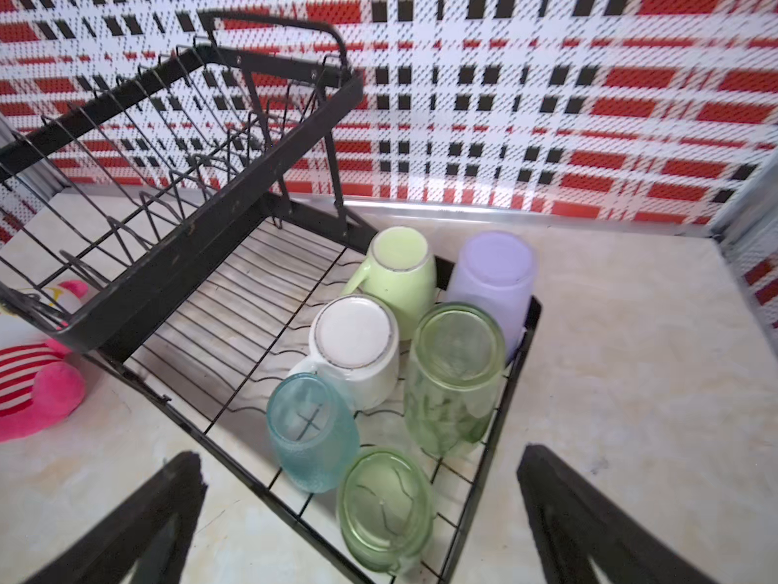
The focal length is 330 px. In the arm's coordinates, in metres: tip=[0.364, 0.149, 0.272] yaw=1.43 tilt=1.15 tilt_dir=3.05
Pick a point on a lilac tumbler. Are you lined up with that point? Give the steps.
Lilac tumbler: pixel (494, 271)
Where the gripper would land if lowered straight down: (380, 536)
Error right in the picture ≈ 0.099 m
Error up in the picture ≈ 0.164 m
Picture right, in the arm's axes = (cos(yaw), sin(yaw)) = (cos(1.43), sin(1.43)) = (0.140, 0.990)
Picture up, in the arm's axes = (-sin(yaw), cos(yaw)) = (-0.990, 0.140)
Move = error right · picture right + error up · picture up = 0.099 · (0.140, 0.990) + 0.164 · (-0.990, 0.140) = (-0.148, 0.121) m
Goal = tip + move = (0.364, 0.149) + (-0.148, 0.121) = (0.216, 0.270) m
Distance to move = √((-0.148)² + 0.121²) = 0.191 m
Lined up (within 0.02 m)? 0.191 ≥ 0.02, so no
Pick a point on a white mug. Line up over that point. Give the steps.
White mug: pixel (353, 330)
Where the gripper would land if lowered straight down: (380, 536)
Error right in the picture ≈ -0.021 m
Error up in the picture ≈ 0.147 m
Picture right, in the arm's axes = (cos(yaw), sin(yaw)) = (cos(1.43), sin(1.43)) = (0.140, 0.990)
Picture up, in the arm's axes = (-sin(yaw), cos(yaw)) = (-0.990, 0.140)
Move = error right · picture right + error up · picture up = -0.021 · (0.140, 0.990) + 0.147 · (-0.990, 0.140) = (-0.148, 0.000) m
Goal = tip + move = (0.364, 0.149) + (-0.148, 0.000) = (0.216, 0.149) m
Distance to move = √((-0.148)² + 0.000²) = 0.148 m
Lined up already (within 0.02 m)? 0.148 ≥ 0.02, so no
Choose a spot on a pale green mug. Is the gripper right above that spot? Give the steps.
Pale green mug: pixel (396, 275)
Where the gripper would land if lowered straight down: (380, 536)
Error right in the picture ≈ 0.021 m
Error up in the picture ≈ 0.190 m
Picture right, in the arm's axes = (cos(yaw), sin(yaw)) = (cos(1.43), sin(1.43)) = (0.140, 0.990)
Picture up, in the arm's axes = (-sin(yaw), cos(yaw)) = (-0.990, 0.140)
Move = error right · picture right + error up · picture up = 0.021 · (0.140, 0.990) + 0.190 · (-0.990, 0.140) = (-0.185, 0.047) m
Goal = tip + move = (0.364, 0.149) + (-0.185, 0.047) = (0.179, 0.196) m
Distance to move = √((-0.185)² + 0.047²) = 0.191 m
Lined up (within 0.02 m)? 0.191 ≥ 0.02, so no
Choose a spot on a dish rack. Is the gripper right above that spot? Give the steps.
Dish rack: pixel (213, 265)
Where the gripper would land if lowered straight down: (380, 536)
Error right in the picture ≈ -0.234 m
Error up in the picture ≈ 0.302 m
Picture right, in the arm's axes = (cos(yaw), sin(yaw)) = (cos(1.43), sin(1.43)) = (0.140, 0.990)
Picture up, in the arm's axes = (-sin(yaw), cos(yaw)) = (-0.990, 0.140)
Move = error right · picture right + error up · picture up = -0.234 · (0.140, 0.990) + 0.302 · (-0.990, 0.140) = (-0.332, -0.189) m
Goal = tip + move = (0.364, 0.149) + (-0.332, -0.189) = (0.032, -0.040) m
Distance to move = √((-0.332)² + (-0.189)²) = 0.382 m
Lined up (within 0.02 m)? 0.382 ≥ 0.02, so no
